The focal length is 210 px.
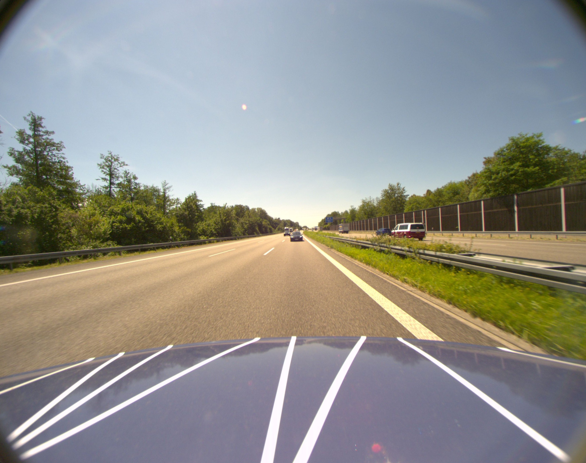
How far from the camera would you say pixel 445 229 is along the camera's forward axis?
1931cm

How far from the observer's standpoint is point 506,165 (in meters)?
24.6

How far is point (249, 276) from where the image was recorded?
776cm

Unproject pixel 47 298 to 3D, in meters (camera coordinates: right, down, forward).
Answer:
(-6.74, 1.78, 5.62)

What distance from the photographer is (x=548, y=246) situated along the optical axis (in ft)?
45.9

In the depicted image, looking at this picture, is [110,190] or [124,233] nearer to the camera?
[124,233]

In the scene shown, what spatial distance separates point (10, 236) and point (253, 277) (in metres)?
15.7

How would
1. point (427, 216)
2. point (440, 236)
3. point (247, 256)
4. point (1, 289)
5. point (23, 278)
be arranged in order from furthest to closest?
point (427, 216) → point (440, 236) → point (247, 256) → point (23, 278) → point (1, 289)

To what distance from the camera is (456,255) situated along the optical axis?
5820 mm

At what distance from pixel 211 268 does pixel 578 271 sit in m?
13.3

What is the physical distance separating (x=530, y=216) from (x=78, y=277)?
119ft

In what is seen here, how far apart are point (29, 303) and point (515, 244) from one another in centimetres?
2686

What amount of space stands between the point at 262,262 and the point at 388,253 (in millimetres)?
6229

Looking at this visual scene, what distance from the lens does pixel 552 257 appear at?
9.33m

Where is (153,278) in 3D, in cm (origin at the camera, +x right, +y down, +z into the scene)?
(-538, 172, 785)

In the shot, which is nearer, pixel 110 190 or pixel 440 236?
pixel 440 236

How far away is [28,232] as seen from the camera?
13.0 metres

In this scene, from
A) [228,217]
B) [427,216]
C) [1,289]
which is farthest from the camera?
[228,217]

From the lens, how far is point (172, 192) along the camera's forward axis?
5969 centimetres

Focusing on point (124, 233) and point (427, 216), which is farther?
point (427, 216)

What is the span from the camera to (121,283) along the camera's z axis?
7300 millimetres

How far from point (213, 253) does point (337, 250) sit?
32.1 feet

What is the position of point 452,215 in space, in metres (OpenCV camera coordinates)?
(24.88, -2.87, 32.43)
